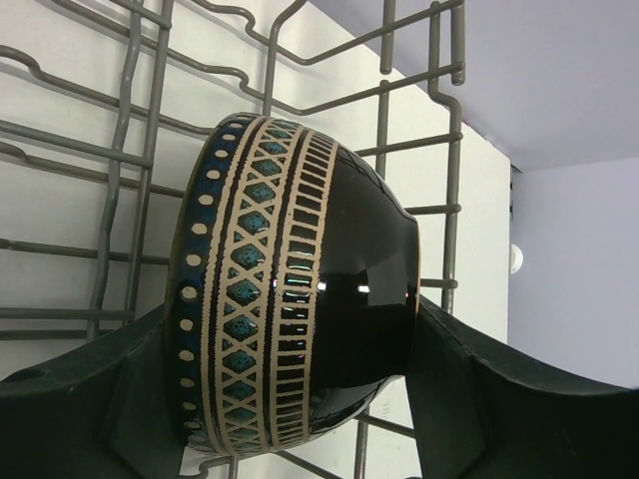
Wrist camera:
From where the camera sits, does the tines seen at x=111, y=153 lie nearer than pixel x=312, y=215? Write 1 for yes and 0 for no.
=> 0
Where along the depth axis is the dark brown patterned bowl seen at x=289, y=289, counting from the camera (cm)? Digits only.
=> 9.7
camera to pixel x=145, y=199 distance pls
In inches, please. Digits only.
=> 6.6
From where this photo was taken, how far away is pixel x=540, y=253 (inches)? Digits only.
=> 21.2
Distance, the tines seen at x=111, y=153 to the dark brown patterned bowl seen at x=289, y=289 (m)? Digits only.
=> 0.101
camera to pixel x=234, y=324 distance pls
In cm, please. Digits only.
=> 9.5
